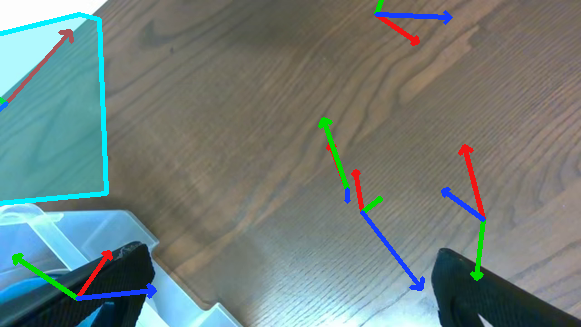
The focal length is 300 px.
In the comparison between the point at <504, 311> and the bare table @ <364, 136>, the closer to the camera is the point at <504, 311>.
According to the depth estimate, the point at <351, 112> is 342 millimeters from the camera.
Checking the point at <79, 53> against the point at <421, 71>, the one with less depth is the point at <421, 71>.
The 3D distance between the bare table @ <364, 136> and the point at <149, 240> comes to 286 millimeters.
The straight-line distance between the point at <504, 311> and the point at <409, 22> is 350 millimeters.
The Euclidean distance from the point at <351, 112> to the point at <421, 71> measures 91 millimeters.
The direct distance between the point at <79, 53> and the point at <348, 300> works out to 463 millimeters.
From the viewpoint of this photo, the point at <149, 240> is 357 millimeters away.
